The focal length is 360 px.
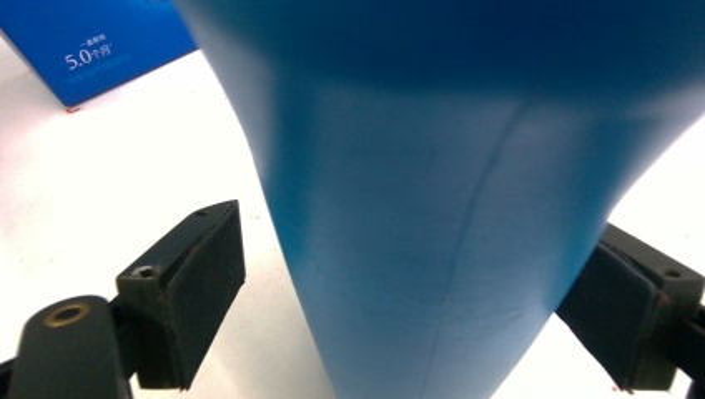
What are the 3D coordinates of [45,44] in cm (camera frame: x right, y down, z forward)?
(-21.4, -10.8, 25.0)

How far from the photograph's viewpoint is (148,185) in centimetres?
22.3

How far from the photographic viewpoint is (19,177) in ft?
0.773

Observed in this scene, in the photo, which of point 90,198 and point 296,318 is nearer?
point 296,318

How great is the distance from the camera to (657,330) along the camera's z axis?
6.7 cm

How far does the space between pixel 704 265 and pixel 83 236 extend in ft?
1.032

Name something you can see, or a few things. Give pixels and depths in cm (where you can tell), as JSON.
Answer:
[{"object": "blue box", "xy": [100, 42], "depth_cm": 27.2}, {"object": "bottle", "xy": [431, 206]}]

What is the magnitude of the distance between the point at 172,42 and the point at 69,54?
75 mm

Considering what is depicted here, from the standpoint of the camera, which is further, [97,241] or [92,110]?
[92,110]

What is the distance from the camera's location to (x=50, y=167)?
0.240 m

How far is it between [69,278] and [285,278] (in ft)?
0.371

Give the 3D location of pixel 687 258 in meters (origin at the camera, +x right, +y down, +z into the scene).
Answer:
(0.158, 0.028, 0.169)

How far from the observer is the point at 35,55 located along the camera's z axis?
25.0 centimetres

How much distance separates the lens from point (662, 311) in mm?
66

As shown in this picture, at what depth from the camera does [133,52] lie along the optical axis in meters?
0.292

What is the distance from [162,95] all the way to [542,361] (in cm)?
30.5

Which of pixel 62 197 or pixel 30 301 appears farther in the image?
pixel 62 197

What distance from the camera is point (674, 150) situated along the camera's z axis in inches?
8.34
